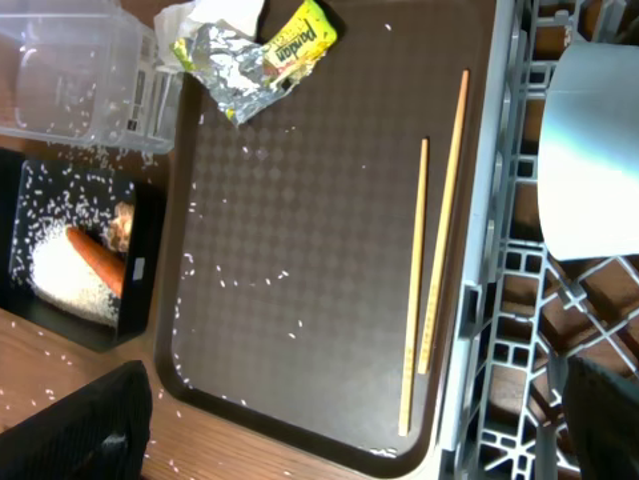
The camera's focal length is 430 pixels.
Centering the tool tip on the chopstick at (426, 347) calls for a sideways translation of 2.0 in to the right.
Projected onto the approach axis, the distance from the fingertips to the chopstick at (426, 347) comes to 8.1 in.
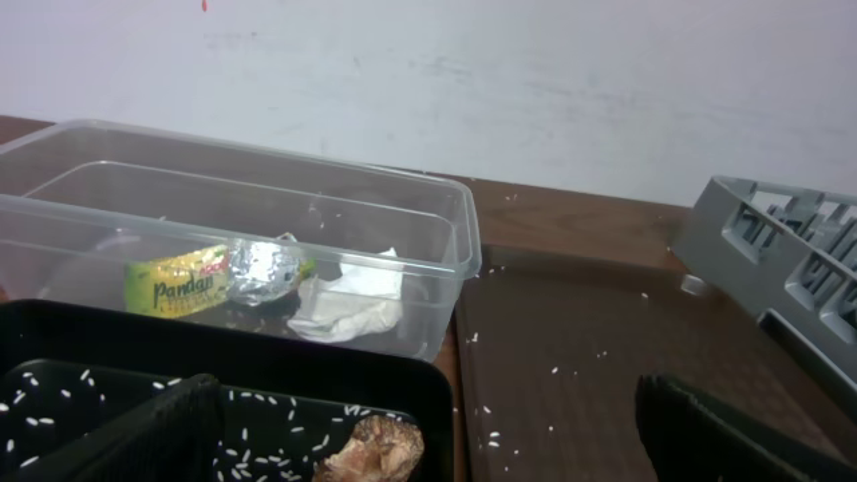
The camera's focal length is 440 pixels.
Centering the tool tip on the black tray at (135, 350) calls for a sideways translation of 7.0 in to the left.
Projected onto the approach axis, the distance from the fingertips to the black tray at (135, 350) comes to 5.3 in.
